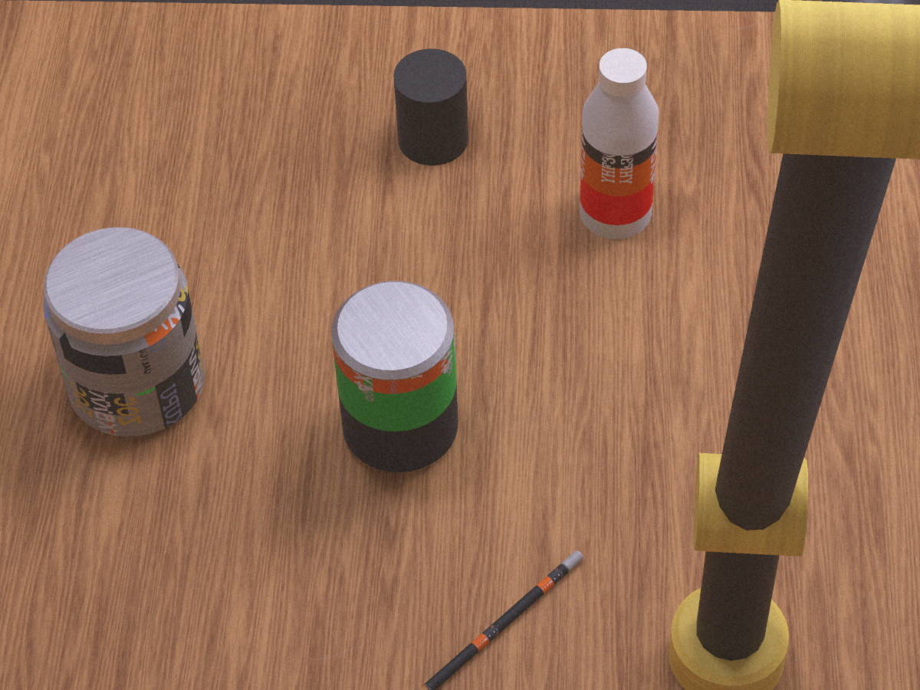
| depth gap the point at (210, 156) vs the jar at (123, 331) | 0.23 m. |
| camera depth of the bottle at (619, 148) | 1.43 m. |
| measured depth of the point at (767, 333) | 0.92 m. |
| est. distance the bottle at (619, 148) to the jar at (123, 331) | 0.34 m. |
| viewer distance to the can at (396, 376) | 1.31 m. |
